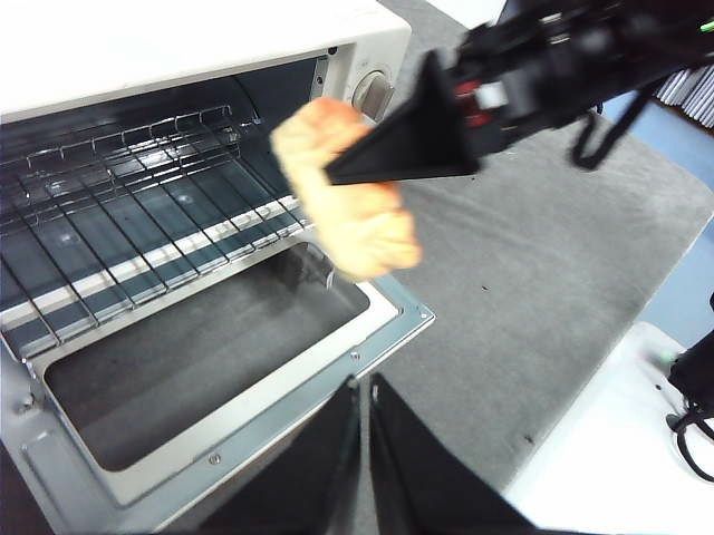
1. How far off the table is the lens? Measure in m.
It's 0.367 meters up.
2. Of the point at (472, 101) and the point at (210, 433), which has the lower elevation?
It's the point at (210, 433).
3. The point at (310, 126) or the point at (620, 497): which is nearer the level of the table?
The point at (620, 497) is lower.
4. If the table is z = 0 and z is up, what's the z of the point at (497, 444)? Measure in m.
Its height is 0.000 meters.
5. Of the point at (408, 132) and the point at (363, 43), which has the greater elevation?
It's the point at (408, 132).
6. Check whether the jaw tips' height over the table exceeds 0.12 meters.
Yes
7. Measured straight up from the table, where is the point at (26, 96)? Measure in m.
Its height is 0.211 meters.
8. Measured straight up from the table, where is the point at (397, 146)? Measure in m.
Its height is 0.230 meters.
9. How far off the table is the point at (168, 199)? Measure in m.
It's 0.028 meters up.
